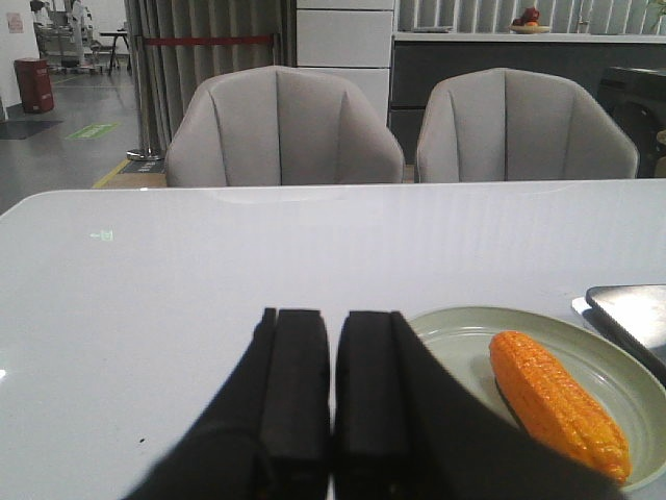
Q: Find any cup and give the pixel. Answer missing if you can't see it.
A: missing
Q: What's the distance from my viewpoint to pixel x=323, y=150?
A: I'd say 112.3 centimeters.
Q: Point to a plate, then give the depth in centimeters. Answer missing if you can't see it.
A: x=458, y=333, 44.2 centimeters
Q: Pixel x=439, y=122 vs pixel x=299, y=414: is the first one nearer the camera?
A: no
